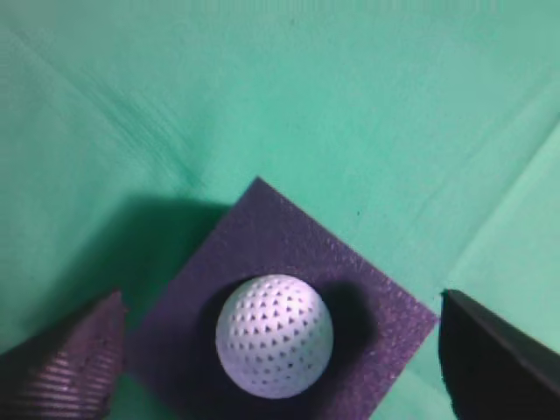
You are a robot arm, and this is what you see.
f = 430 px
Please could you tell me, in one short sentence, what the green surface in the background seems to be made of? The green surface seems to be made of fabric.
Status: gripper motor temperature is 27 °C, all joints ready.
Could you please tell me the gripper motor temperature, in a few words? It is 27 °C.
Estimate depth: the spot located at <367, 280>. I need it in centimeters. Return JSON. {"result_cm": 15.5}
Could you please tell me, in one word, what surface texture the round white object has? Dimpled
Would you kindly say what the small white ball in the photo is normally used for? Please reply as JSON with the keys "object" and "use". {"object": "golf ball", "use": "playing golf"}
